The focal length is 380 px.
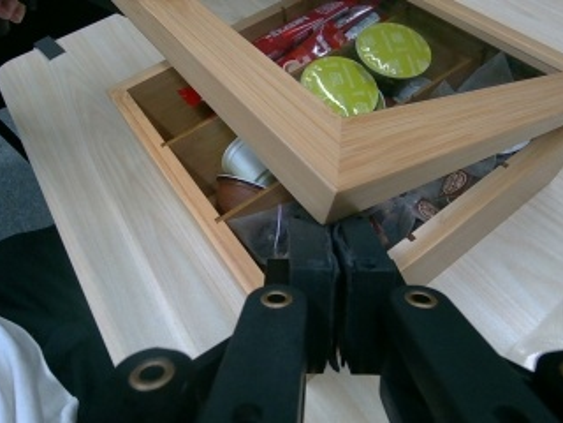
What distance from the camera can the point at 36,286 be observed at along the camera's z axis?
0.333 meters

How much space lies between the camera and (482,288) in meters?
0.242

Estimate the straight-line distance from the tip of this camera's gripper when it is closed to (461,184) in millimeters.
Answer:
137

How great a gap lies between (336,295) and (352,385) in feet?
0.543

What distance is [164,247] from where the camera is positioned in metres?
0.286

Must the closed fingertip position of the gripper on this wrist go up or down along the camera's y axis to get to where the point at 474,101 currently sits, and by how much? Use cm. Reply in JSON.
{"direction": "up", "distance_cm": 5.3}

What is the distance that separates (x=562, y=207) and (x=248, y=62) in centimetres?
24.9

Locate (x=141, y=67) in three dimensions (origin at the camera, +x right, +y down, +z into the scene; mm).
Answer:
(-148, -152, 408)

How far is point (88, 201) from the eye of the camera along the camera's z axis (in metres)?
0.319

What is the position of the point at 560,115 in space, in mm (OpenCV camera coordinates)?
(127, -44, 169)

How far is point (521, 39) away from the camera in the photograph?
0.238m

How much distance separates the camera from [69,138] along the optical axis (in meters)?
0.362

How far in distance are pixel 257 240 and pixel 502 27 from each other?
8.50 inches

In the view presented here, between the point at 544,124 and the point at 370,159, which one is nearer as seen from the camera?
the point at 370,159

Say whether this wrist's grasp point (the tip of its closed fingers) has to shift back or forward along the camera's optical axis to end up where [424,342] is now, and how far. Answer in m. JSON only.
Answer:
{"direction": "back", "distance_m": 0.054}

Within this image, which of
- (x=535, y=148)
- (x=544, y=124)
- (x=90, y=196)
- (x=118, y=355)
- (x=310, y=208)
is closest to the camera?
(x=310, y=208)

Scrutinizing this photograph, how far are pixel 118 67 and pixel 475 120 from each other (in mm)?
386

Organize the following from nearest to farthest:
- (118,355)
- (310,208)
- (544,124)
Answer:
(310,208) < (544,124) < (118,355)

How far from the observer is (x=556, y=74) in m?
0.199

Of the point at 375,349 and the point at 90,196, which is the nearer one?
the point at 375,349

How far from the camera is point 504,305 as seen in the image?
0.234 m

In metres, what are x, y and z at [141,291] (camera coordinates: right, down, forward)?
(-0.097, 0.056, 0.269)

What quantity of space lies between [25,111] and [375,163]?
1.369 feet

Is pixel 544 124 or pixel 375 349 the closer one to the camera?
pixel 375 349

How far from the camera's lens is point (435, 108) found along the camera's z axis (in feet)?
0.470

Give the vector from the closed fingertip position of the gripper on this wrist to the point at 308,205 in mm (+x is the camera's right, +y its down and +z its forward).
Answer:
(-5, -8, -13)

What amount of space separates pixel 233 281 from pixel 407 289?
0.202m
